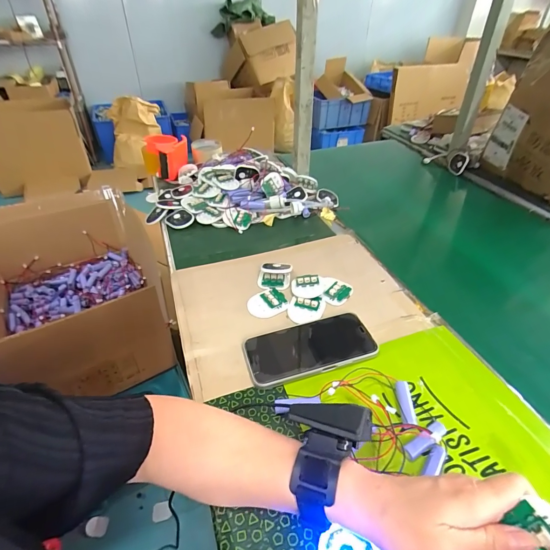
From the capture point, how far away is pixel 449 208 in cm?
97.5

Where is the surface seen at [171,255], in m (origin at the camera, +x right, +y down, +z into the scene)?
(-0.190, -0.036, 0.614)

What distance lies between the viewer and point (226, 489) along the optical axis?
27.9cm

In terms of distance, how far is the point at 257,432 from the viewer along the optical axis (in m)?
0.296

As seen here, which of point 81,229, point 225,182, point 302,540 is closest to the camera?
point 302,540

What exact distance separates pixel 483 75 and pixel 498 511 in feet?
3.002

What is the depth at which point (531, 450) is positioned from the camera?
331 millimetres

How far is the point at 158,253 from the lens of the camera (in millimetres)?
1028

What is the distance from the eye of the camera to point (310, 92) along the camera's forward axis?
69.5 cm

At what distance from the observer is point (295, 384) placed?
0.398 m

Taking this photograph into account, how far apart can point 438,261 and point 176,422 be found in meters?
0.997

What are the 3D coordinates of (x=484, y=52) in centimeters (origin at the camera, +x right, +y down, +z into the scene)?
(48.1, -50.8, 76.9)

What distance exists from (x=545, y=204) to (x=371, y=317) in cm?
59.2

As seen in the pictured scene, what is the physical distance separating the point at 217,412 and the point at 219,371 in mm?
102

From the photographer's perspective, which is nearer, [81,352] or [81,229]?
[81,352]

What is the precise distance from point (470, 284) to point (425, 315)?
63.4cm

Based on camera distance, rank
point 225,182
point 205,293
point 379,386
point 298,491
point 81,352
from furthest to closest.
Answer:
point 225,182
point 81,352
point 205,293
point 379,386
point 298,491

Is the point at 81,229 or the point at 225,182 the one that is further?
the point at 81,229

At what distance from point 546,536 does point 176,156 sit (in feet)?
3.024

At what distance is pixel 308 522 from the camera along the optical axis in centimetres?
29.2

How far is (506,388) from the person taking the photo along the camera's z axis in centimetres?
38.6

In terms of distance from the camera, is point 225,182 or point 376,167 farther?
point 376,167

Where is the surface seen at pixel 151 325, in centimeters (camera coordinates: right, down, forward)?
(-23.5, 9.6, 63.9)
